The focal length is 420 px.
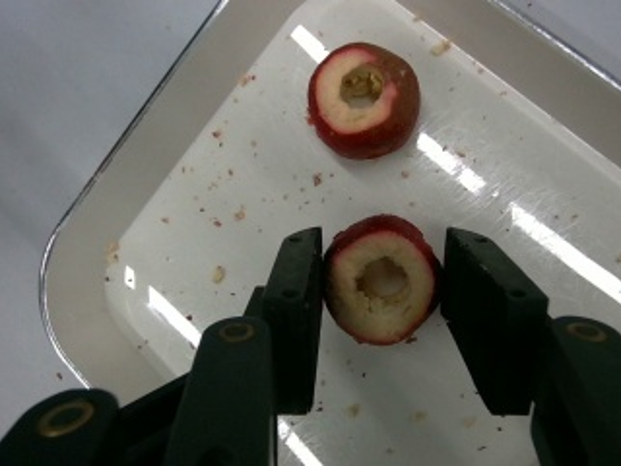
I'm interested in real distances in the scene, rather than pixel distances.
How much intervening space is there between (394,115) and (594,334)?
6.4cm

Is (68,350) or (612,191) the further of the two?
(68,350)

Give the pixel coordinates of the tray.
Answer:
(82, 263)

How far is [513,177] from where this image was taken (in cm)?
10.7

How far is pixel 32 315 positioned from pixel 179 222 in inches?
2.79

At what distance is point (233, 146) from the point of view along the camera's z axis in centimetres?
13.3

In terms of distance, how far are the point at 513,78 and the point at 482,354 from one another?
73 millimetres

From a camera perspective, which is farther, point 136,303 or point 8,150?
point 8,150

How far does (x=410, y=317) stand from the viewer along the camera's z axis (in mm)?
81

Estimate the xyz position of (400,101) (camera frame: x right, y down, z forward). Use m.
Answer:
(0.022, -0.032, 0.100)

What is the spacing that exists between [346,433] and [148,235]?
8.7 centimetres

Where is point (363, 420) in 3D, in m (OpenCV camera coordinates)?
(0.015, 0.053, 0.119)

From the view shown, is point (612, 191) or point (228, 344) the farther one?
point (612, 191)

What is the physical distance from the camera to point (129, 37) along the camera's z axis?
0.492 feet

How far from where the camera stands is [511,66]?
0.103m

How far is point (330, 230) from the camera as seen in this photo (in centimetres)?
12.3

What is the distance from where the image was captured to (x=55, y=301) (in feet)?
0.444

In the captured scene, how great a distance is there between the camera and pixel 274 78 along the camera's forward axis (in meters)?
0.129
